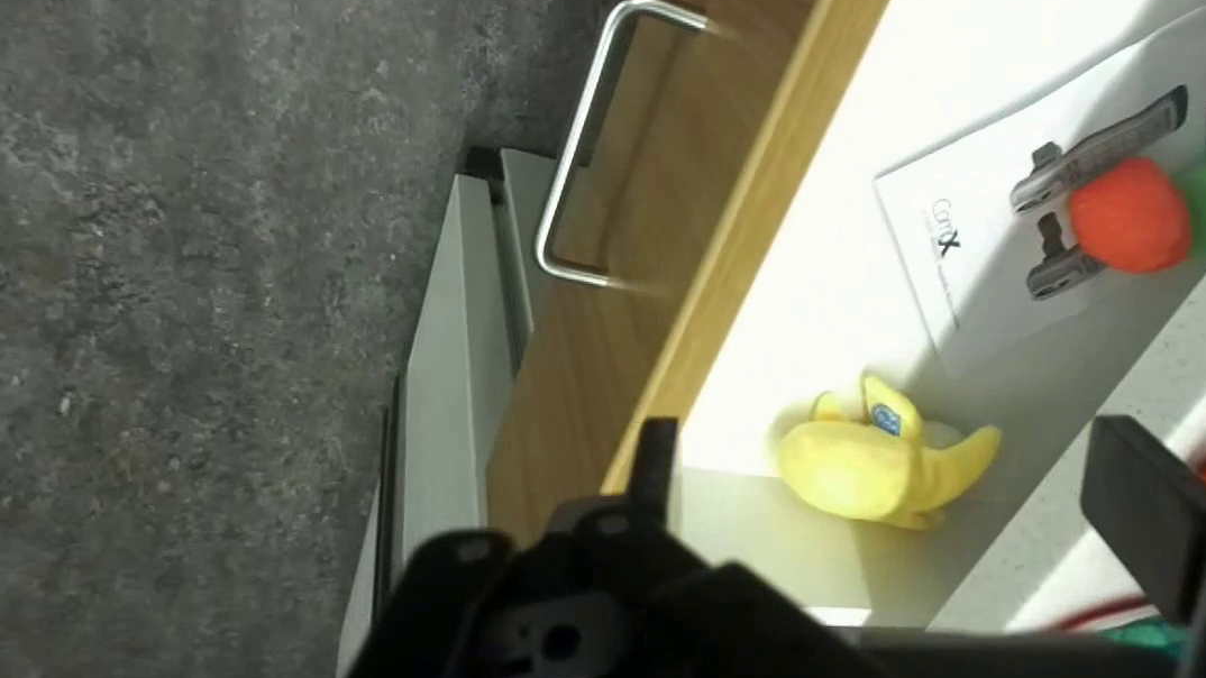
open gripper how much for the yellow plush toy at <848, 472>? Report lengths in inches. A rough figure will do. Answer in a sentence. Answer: The yellow plush toy at <848, 472> is approximately 4 in in width.
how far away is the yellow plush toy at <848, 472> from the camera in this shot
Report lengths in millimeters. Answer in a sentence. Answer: In camera coordinates, the yellow plush toy at <848, 472> has a depth of 434 mm.
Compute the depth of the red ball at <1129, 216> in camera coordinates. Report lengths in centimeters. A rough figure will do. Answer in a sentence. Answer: In this image, the depth of the red ball at <1129, 216> is roughly 41 cm.
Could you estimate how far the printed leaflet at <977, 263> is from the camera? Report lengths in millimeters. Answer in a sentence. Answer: From the viewpoint of this photo, the printed leaflet at <977, 263> is 434 mm away.
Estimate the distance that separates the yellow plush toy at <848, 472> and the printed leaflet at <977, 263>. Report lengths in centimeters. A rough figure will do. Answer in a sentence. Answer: The segment joining the yellow plush toy at <848, 472> and the printed leaflet at <977, 263> has a length of 13 cm.
